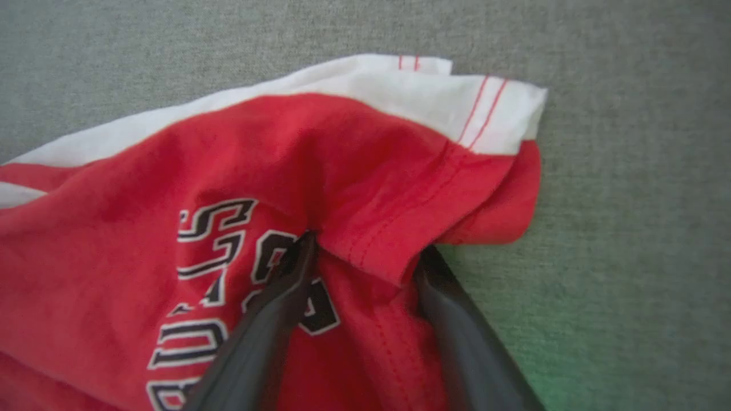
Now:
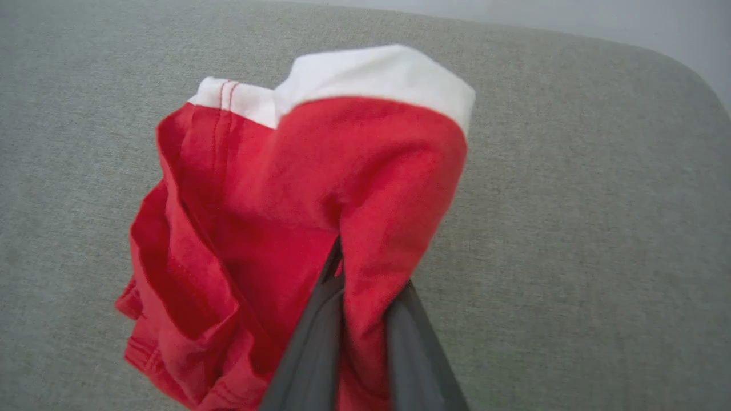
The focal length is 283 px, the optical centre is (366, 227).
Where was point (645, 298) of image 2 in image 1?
out of view
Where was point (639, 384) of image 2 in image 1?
out of view
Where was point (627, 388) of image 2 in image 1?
out of view
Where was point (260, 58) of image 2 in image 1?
out of view
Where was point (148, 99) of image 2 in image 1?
out of view
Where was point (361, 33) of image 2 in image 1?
out of view
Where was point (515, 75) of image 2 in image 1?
out of view
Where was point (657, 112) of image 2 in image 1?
out of view
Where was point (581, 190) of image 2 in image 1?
out of view
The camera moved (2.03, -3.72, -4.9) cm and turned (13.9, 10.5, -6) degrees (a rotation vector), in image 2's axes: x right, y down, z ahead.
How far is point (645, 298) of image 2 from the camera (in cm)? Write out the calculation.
Same point in image 1: out of view, so can't triangulate
Estimated depth ≈ 15.1 cm
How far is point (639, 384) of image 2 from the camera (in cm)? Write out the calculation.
Same point in image 1: out of view, so can't triangulate
Estimated depth ≈ 13.4 cm
